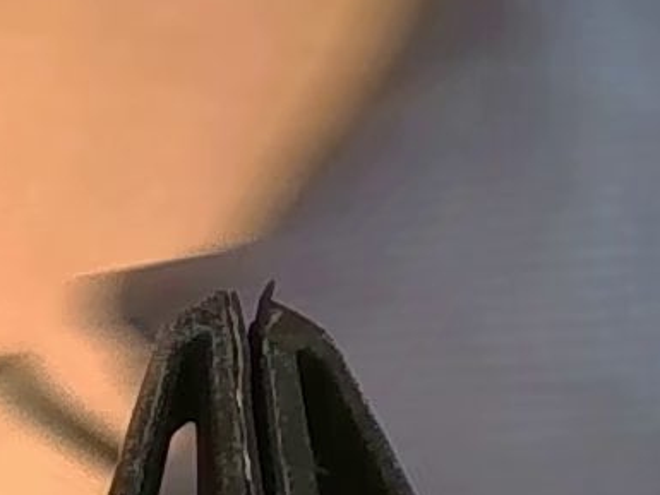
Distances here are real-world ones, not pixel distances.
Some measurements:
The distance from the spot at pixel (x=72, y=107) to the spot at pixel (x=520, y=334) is 31 inches.
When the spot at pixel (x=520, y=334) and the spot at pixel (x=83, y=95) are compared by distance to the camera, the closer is the spot at pixel (x=520, y=334).
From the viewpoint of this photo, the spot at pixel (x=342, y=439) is 4 inches away.
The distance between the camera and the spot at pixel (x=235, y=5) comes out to 46 inches.
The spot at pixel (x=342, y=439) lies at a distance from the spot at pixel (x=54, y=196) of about 40 inches.
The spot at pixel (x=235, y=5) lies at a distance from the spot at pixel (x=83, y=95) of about 7 inches.
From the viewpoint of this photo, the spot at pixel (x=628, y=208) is 17 inches away.
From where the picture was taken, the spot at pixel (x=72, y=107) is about 44 inches away.
